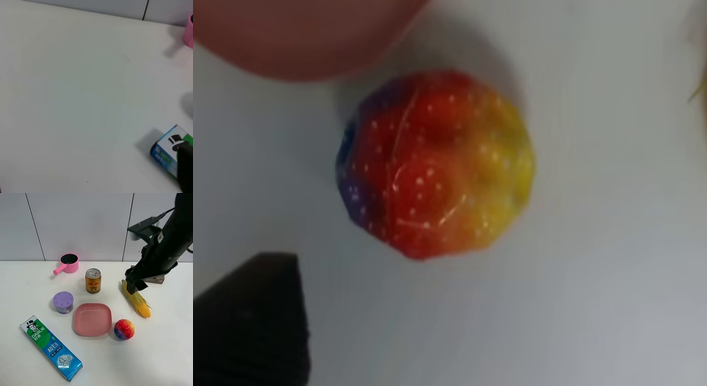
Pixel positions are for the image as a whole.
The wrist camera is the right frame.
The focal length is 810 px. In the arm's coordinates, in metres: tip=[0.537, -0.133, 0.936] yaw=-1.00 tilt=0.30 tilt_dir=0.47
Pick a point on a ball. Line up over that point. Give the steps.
Ball: pixel (434, 163)
Where the gripper would land: (569, 151)
Gap right in the image ~ -0.043 m
Gap up in the image ~ 0.003 m
Image right, in the arm's axes = (cos(yaw), sin(yaw)) = (cos(-1.00), sin(-1.00)) = (0.540, -0.841)
Image up, in the arm's axes = (-sin(yaw), cos(yaw)) = (0.841, 0.540)
Move = gap right * image right + gap up * image up = -0.043 * (0.540, -0.841) + 0.003 * (0.841, 0.540) = (-0.021, 0.038) m
Goal = tip + move = (0.537, -0.133) + (-0.021, 0.038) = (0.516, -0.095) m
Distance to move = sqrt((-0.021)**2 + 0.038**2) = 0.043 m
Lined up already (within 0.02 m)? 0.043 >= 0.02, so no
